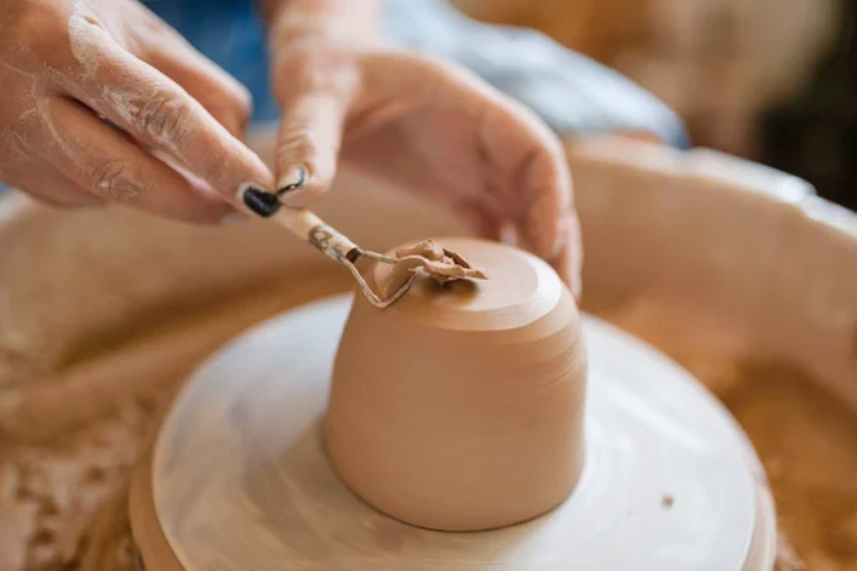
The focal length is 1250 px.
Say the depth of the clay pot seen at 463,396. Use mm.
approx. 435 mm
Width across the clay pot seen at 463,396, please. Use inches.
approx. 3.8 in
